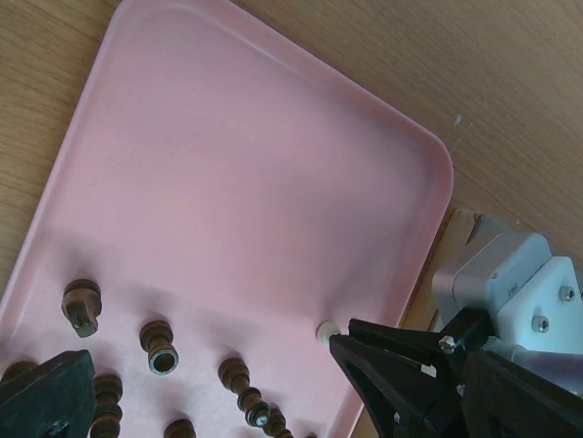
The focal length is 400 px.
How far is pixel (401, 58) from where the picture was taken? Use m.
0.252

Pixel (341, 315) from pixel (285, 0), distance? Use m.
0.188

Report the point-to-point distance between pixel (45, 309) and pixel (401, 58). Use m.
0.244

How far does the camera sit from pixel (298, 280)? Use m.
0.242

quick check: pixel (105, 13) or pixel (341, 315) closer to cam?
pixel (105, 13)

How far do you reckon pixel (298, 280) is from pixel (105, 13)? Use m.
0.170

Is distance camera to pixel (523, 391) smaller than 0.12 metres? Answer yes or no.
Yes

